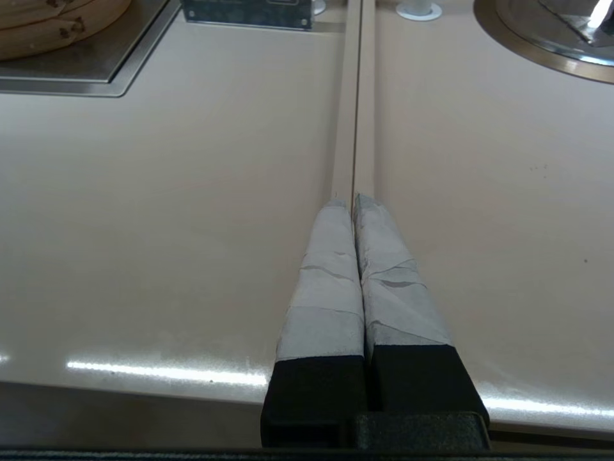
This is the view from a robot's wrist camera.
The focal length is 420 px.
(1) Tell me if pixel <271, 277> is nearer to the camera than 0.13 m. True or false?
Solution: False
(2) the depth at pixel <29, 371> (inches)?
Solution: 9.1 in
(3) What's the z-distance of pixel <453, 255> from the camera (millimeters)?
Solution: 283 mm
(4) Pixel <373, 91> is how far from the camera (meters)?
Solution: 0.364 m
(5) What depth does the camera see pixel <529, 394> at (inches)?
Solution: 8.8 in
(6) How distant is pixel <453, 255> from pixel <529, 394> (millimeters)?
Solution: 97 mm
